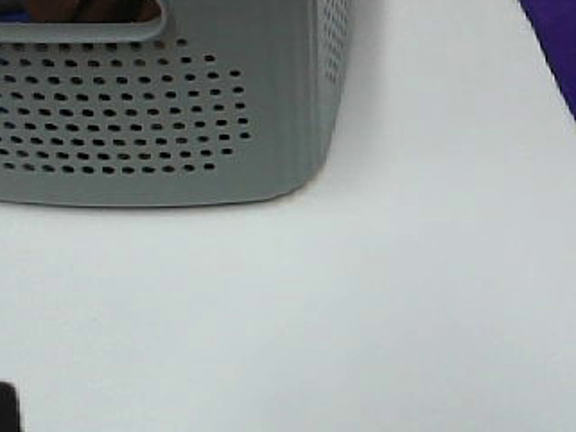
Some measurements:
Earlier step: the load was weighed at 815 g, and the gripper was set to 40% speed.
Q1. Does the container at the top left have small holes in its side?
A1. Yes, its side is covered in rows of small holes.

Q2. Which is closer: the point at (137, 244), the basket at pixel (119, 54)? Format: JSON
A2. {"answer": "basket at pixel (119, 54)"}

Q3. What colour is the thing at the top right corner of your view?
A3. It is purple.

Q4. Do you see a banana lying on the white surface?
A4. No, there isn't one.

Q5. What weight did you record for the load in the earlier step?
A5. 815 g

